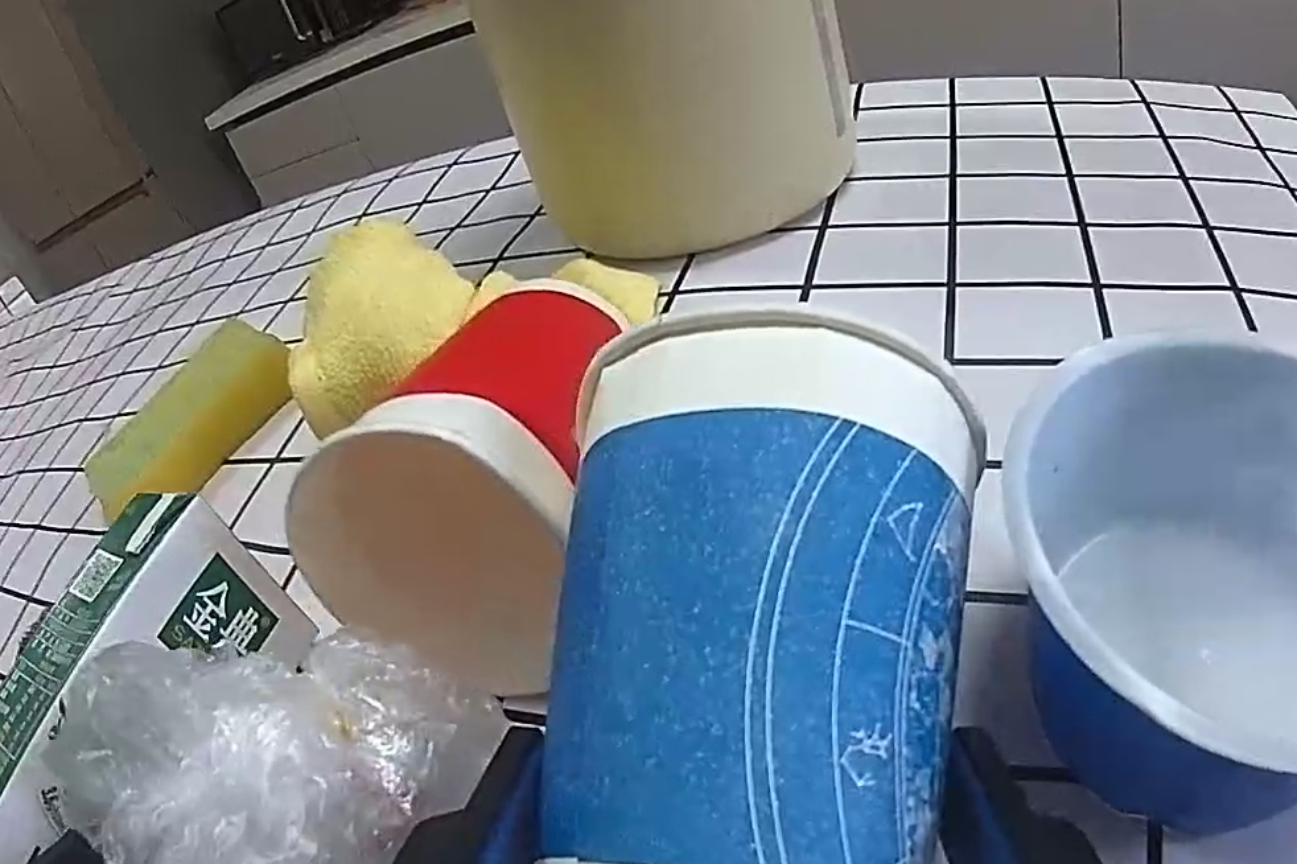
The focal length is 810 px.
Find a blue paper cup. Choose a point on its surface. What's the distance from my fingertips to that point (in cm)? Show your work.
Where the fingertips would meet: pixel (746, 757), depth ~ 12.9 cm
Blue paper cup: pixel (766, 563), depth ~ 8.5 cm
Forward = object depth - fingertip depth = 8.5 - 12.9 = -4.4 cm
Right of the fingertips ~ 0.2 cm
Down from the fingertips ~ -3.3 cm
Straight-line distance = sqrt(forward**2 + right**2 + down**2) = sqrt((-4.4)**2 + 0.2**2 + (-3.3)**2) = 5.5 cm
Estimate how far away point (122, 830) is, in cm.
9.2
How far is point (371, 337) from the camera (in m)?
0.206
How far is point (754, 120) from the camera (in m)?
0.231
